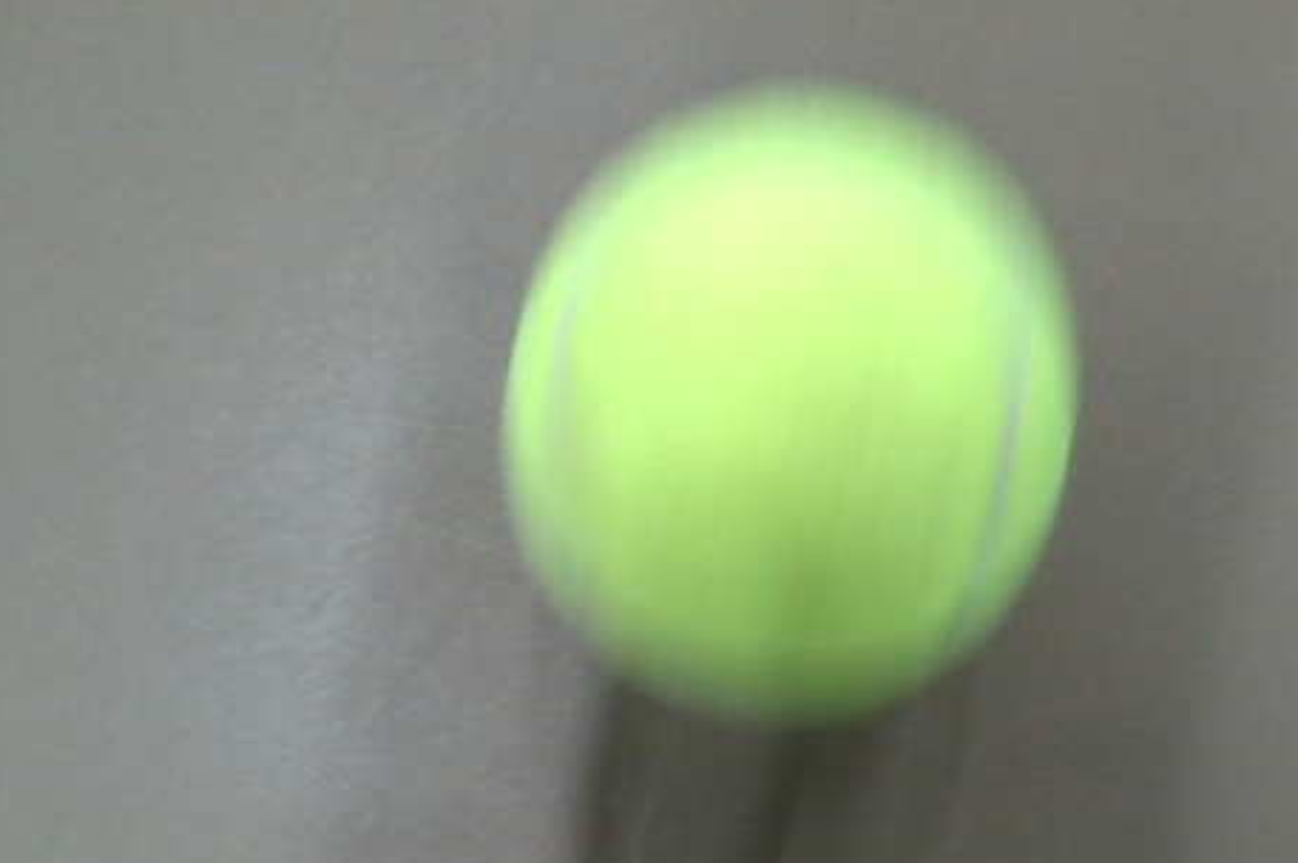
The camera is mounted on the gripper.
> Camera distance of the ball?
14.1 centimetres, roughly.
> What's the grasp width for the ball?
Roughly 7.8 centimetres.
